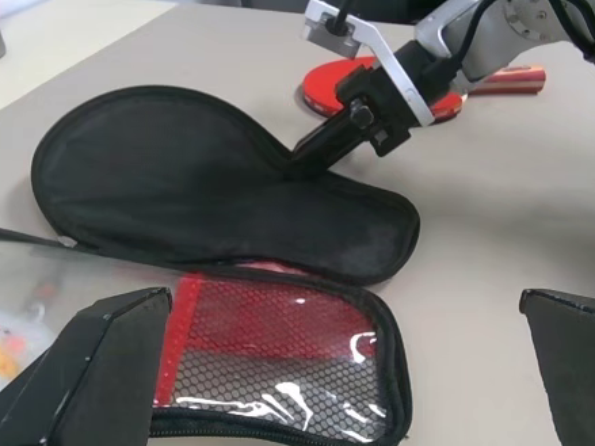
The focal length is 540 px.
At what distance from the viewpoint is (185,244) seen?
0.33m

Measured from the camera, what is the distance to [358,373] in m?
0.27

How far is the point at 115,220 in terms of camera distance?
34.7 cm

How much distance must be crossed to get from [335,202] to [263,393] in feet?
0.52

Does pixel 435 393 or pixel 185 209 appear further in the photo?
pixel 185 209

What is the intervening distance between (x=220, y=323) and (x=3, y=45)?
514 millimetres

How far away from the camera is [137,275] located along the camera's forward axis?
12.71 inches

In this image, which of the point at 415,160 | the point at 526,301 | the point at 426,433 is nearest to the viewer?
the point at 526,301

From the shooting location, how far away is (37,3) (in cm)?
77.9

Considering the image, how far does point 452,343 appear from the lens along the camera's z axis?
28.7 cm

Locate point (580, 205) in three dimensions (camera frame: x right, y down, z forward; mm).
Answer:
(206, -13, 388)

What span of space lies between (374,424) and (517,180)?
0.25 meters

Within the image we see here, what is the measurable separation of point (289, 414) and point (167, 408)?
5.7 cm

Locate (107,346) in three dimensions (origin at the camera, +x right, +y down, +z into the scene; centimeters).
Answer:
(-2.6, 1.7, 7.2)

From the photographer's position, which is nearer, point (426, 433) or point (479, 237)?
point (426, 433)

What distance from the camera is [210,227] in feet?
1.15

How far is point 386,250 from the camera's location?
0.34m

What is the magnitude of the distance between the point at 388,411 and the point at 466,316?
0.08 meters

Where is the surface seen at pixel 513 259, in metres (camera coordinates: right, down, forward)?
(0.137, 0.024, 0.341)

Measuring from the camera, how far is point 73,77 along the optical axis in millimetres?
568

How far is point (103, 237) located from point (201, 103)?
0.16 m

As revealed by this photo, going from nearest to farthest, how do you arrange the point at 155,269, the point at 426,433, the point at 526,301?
the point at 526,301 → the point at 426,433 → the point at 155,269

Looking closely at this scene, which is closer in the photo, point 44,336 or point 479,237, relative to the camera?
point 44,336
